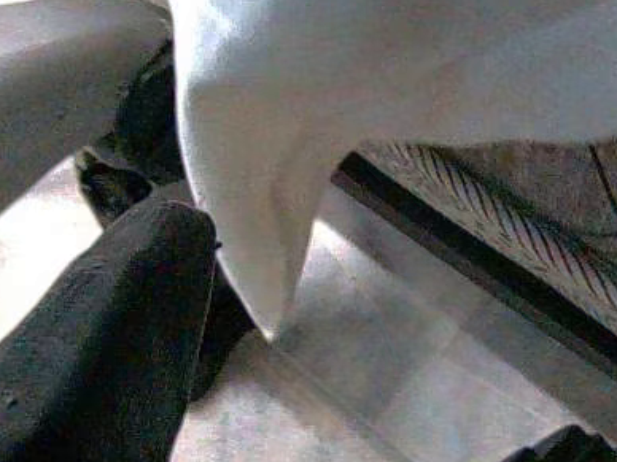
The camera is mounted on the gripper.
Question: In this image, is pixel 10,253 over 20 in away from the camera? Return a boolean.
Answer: True

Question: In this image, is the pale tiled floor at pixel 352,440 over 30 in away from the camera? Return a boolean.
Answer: False

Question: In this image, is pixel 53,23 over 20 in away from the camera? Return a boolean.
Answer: False

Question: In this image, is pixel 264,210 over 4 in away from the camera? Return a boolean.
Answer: True

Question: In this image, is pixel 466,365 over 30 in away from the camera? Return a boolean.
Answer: False

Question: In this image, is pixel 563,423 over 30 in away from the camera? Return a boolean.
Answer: False

